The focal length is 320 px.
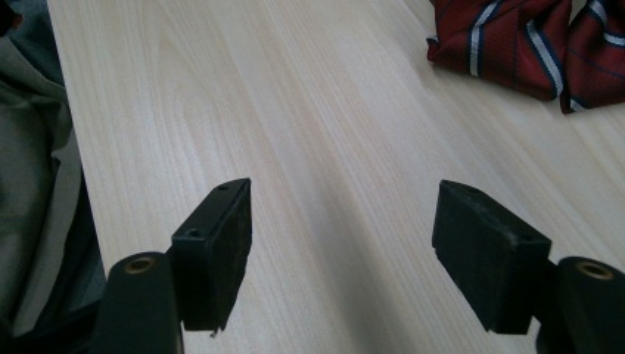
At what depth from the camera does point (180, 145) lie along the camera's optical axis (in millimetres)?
182

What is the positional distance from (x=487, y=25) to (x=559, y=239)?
0.107m

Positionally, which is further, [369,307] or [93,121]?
[93,121]

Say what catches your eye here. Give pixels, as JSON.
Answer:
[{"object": "striped tie", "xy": [518, 44]}]

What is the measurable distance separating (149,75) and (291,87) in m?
0.091

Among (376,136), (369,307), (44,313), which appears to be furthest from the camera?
(44,313)

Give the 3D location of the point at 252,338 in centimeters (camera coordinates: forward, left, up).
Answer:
(14.8, 2.8, -7.5)

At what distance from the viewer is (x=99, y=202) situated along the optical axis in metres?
0.177

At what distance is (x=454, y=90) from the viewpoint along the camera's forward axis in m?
0.174

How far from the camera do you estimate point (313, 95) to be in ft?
0.596

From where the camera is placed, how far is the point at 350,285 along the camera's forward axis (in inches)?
5.94

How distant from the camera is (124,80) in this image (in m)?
0.199

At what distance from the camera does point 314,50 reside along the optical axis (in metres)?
0.190

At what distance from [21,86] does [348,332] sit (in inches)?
13.55

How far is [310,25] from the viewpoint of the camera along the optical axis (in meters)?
0.196

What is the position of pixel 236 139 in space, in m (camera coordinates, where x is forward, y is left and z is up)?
(0.179, 0.042, 0.021)

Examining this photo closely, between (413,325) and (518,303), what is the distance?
83 mm

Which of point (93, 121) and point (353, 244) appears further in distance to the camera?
point (93, 121)
